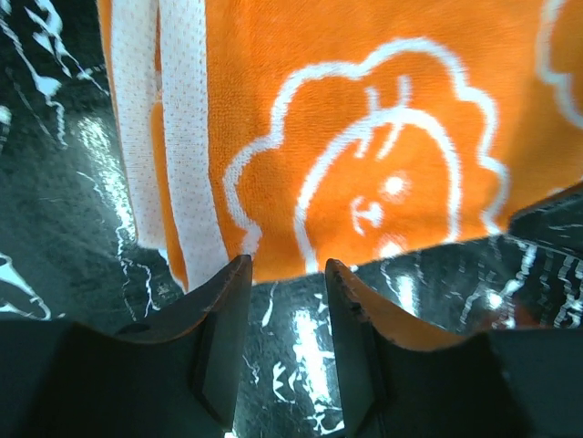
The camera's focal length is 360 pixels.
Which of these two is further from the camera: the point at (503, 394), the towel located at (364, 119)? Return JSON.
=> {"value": "towel located at (364, 119)"}
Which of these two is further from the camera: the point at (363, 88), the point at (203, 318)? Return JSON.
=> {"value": "point at (363, 88)"}
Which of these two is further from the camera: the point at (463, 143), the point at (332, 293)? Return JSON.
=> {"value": "point at (463, 143)"}
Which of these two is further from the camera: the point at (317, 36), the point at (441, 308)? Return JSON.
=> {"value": "point at (441, 308)"}
